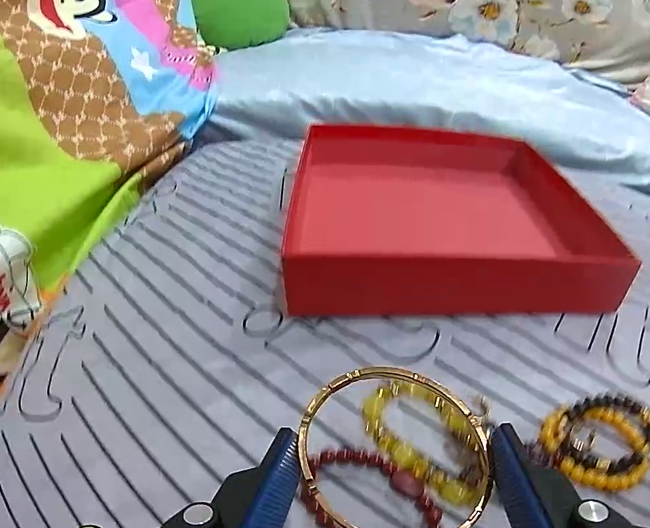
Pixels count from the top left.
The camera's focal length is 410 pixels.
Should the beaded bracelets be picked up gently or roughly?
Gently
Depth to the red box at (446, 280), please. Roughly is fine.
Approx. 0.23 meters.
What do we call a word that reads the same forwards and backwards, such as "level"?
It is called a palindrome.
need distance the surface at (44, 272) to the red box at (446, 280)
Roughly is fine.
Approx. 0.36 meters.
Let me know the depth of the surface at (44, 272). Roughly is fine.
Approx. 0.33 meters.
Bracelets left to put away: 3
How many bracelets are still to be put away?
3 bracelets
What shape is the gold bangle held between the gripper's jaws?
Round
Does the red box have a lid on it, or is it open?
The red box is open at the top.
